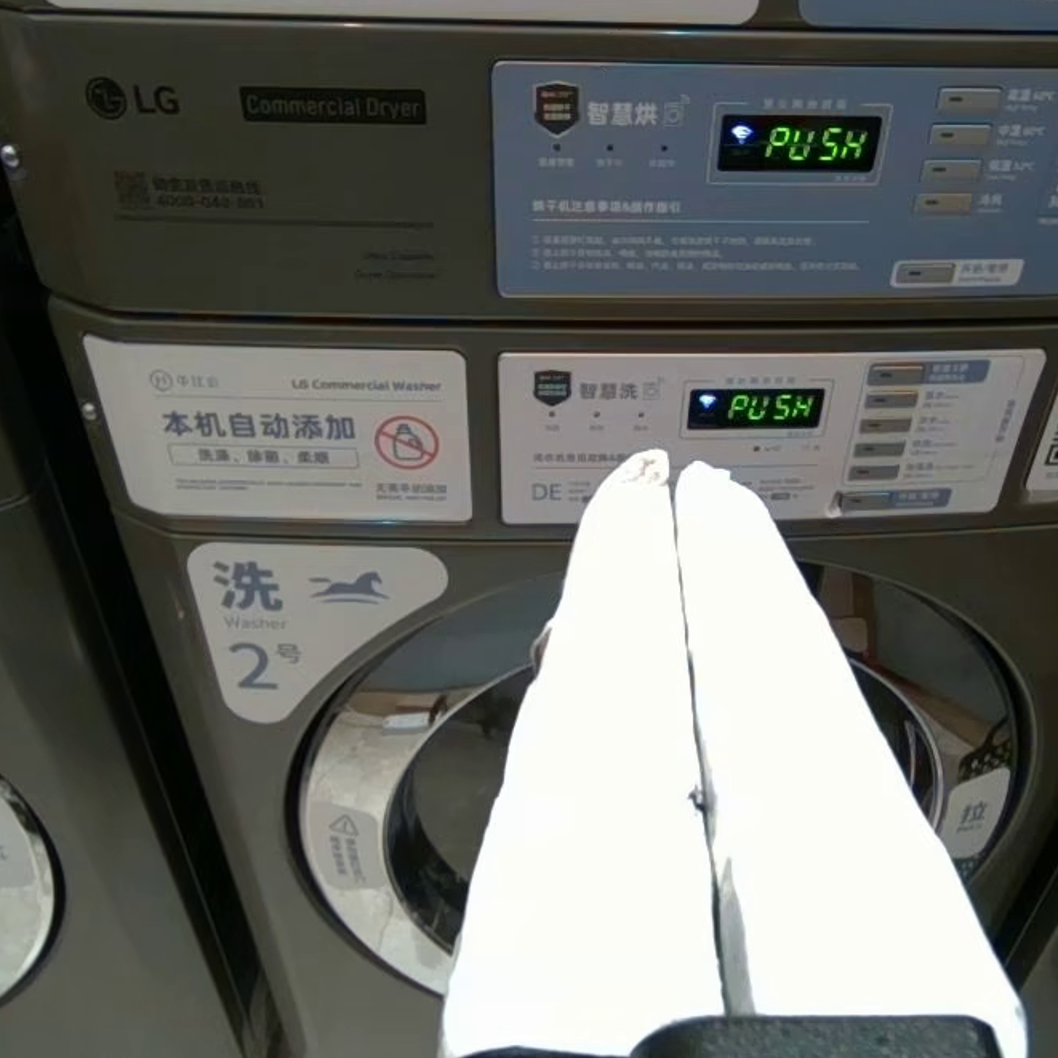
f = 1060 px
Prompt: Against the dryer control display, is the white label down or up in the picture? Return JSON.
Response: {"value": "down"}

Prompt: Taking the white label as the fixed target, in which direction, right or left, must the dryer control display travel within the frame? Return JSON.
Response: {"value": "left"}

